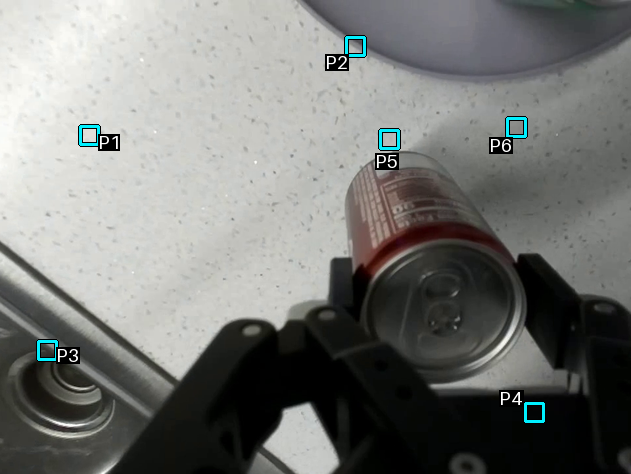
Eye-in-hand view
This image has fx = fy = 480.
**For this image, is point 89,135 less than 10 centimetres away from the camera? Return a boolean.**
False

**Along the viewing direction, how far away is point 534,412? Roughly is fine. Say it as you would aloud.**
Nine centimetres

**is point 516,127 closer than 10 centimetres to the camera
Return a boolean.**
False

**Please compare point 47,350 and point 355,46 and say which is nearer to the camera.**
Point 355,46

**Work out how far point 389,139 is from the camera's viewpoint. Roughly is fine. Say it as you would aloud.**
Twenty-seven centimetres

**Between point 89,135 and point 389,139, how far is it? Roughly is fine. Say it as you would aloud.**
Seventeen centimetres

